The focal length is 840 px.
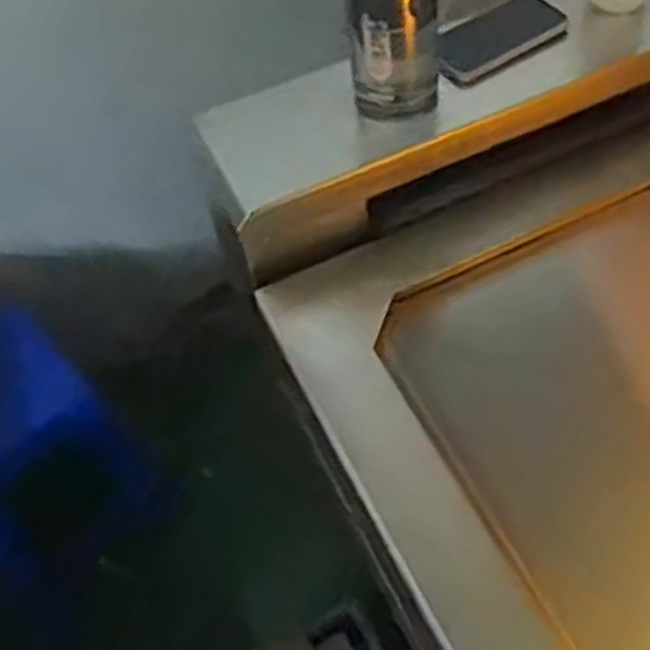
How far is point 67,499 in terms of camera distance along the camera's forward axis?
1995mm

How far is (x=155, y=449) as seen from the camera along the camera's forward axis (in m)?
2.045

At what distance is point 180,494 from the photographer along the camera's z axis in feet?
6.588

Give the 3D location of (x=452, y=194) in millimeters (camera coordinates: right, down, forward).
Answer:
(146, -149, 935)

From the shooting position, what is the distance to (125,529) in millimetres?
1985

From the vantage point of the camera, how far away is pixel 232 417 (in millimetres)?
2004

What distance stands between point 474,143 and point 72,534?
1455 millimetres

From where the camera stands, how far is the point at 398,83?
0.857m

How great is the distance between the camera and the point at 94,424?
1.991 m

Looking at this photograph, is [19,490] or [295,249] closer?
[295,249]

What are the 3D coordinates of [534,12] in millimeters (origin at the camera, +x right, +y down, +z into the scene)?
(251, -376, 955)

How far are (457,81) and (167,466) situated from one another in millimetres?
1377

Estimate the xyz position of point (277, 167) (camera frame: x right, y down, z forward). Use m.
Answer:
(-0.050, -0.172, 0.910)

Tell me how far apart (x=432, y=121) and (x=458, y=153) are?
68 millimetres

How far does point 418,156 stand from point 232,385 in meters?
1.240

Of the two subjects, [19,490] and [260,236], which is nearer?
[260,236]

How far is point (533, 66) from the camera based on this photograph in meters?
0.956

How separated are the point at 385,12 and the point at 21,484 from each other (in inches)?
58.25

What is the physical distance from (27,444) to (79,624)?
397 millimetres

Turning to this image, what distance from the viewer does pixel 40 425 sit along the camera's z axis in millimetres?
1955
